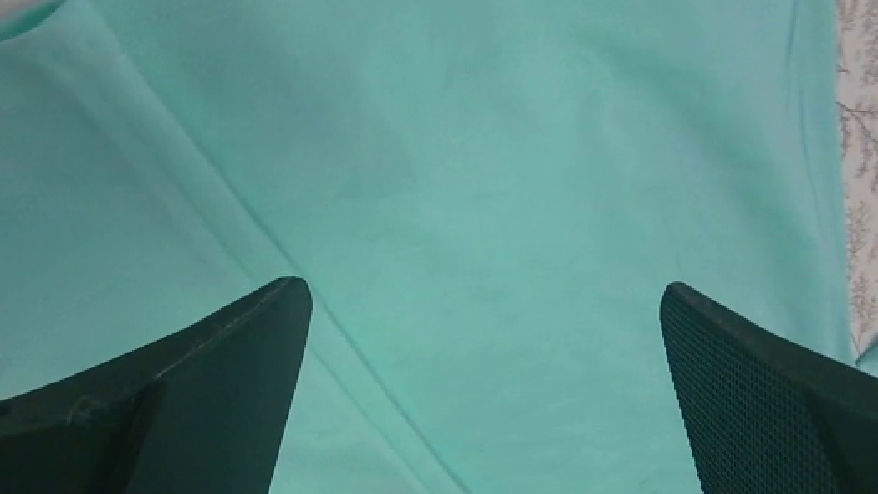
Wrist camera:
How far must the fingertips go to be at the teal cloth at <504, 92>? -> Roughly 10.7 cm.
